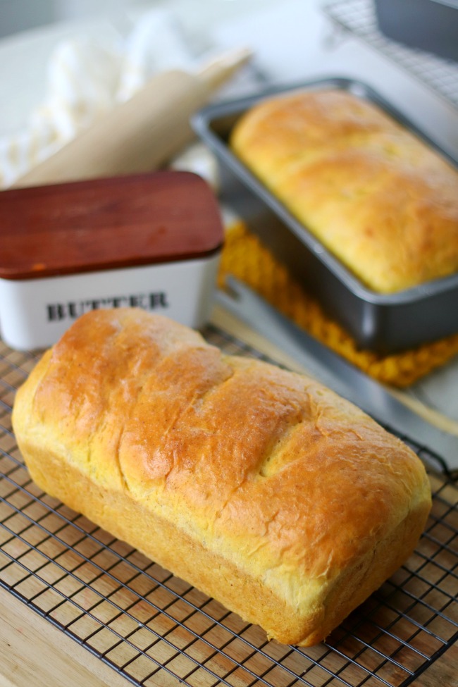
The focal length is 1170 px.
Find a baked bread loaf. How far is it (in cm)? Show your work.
Pixel: (221, 469)
Opposite edges: (32, 370), (401, 562)
Size in pixels = sqrt((401 - 32)^2 + (562 - 370)^2) = 416 px
True size: about 20.2 cm
Distance from the camera = focal length * true size / size in pixels = 1170 * 20.2 / 416 = 56.8 cm
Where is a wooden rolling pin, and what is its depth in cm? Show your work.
Pixel: (137, 127)
Opposite edges: (13, 186), (249, 55)
Size in pixels = sqrt((249 - 13)^2 + (186 - 55)^2) = 270 px
True size: about 19.3 cm
Distance from the camera = focal length * true size / size in pixels = 1170 * 19.3 / 270 = 83.6 cm
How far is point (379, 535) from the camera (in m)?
0.545
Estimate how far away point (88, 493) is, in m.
0.595
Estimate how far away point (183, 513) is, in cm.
55.7
